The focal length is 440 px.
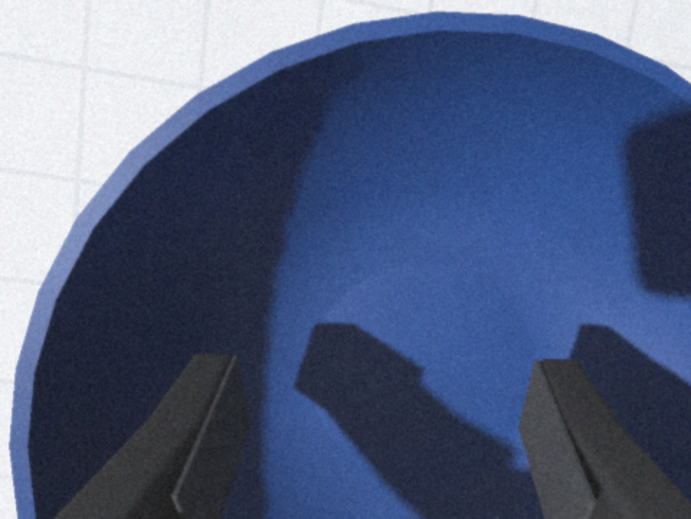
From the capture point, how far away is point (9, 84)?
11.8 cm

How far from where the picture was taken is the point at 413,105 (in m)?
0.092

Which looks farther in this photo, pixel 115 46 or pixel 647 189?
pixel 115 46

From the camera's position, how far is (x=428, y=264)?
0.394 feet

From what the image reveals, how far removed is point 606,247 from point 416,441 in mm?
75

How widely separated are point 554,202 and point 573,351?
0.045m

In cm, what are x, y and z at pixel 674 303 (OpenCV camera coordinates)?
(8.2, 1.1, 10.3)

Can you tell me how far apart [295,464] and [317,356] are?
3.1cm

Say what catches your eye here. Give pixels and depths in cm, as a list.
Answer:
- bowl (444, 280): 12.1 cm

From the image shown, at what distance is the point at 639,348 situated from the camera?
11.2cm

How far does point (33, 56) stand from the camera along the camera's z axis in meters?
0.117

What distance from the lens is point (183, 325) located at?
10.6 cm

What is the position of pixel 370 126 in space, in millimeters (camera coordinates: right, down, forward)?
(6, -29, 95)

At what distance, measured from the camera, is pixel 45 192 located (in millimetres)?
122

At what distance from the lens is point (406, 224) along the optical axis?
118 millimetres

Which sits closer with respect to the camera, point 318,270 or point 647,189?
point 647,189

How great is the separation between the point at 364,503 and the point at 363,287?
64 millimetres
